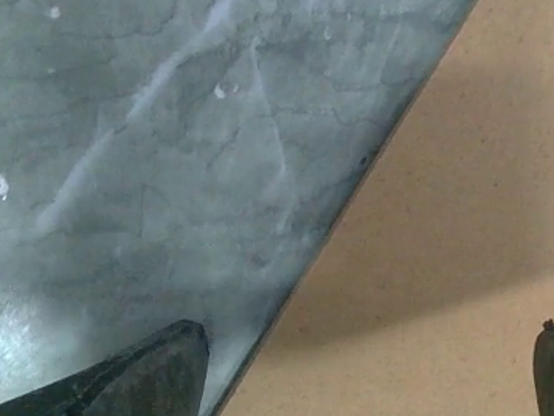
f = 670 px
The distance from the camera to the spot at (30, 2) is 13 cm.
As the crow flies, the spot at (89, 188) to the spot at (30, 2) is 4 cm.
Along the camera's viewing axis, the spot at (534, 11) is 14 cm out.
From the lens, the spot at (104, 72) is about 14 cm away.
